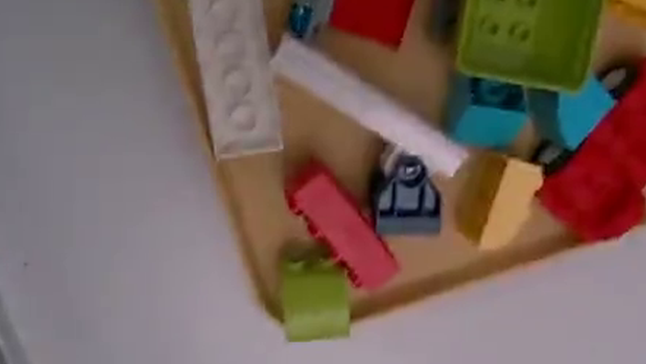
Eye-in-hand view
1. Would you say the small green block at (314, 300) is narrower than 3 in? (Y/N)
Y
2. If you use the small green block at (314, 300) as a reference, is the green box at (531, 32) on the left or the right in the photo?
right
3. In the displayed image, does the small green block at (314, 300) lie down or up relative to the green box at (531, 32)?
down
